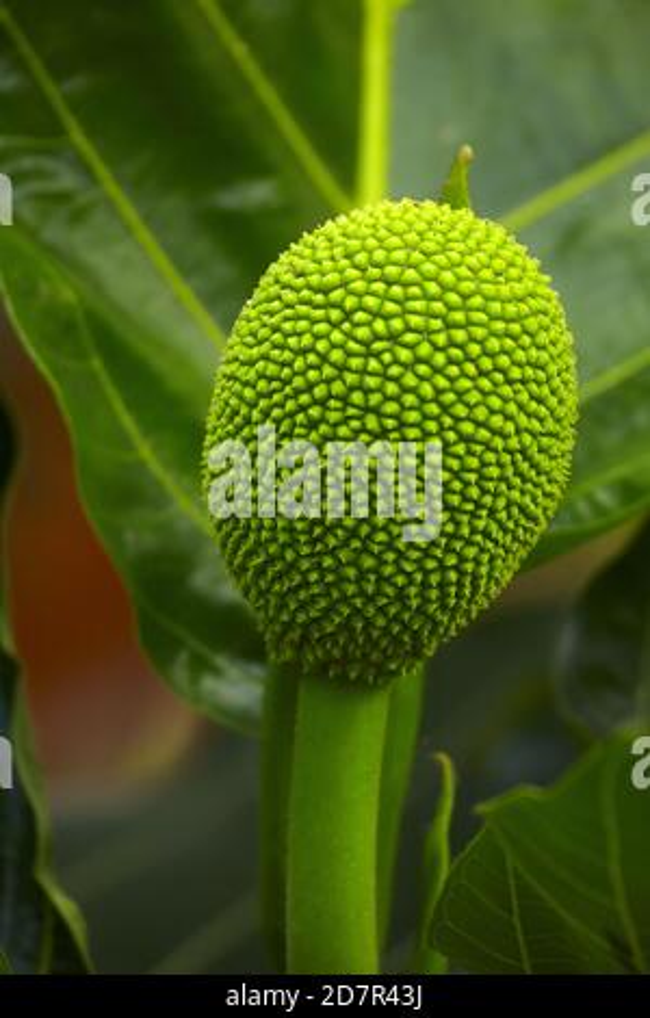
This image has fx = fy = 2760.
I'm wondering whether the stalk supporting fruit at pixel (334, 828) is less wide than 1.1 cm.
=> no
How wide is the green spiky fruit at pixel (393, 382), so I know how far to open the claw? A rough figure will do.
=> 8 cm
